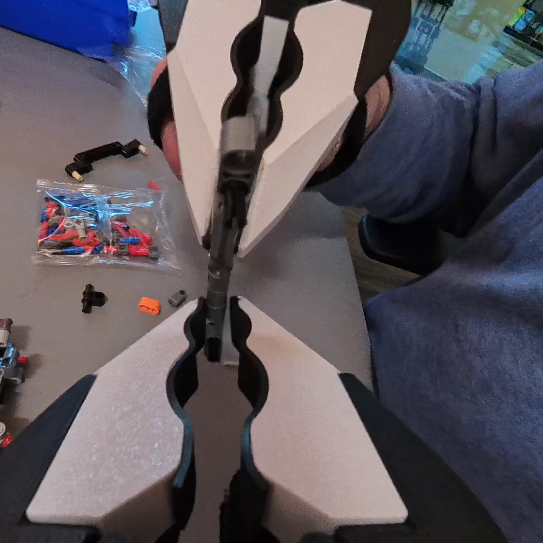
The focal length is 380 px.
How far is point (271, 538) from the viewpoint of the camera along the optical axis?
0.657 feet

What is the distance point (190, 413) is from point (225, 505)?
61 millimetres

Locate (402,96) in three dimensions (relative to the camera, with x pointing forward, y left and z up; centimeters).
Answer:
(30.7, -8.7, 11.7)

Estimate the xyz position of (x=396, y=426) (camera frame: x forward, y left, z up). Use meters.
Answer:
(0.080, -0.026, -0.033)

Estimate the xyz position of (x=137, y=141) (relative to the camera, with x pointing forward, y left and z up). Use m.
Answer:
(0.387, 0.135, 0.125)

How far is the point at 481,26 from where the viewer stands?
4.009 metres

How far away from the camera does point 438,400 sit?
26.6 centimetres

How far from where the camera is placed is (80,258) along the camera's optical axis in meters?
0.273

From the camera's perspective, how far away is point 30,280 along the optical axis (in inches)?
9.73

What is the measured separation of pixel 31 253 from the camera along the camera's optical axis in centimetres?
26.2

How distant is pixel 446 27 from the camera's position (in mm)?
3973

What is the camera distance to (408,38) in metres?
3.938

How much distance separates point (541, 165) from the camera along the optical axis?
324 millimetres
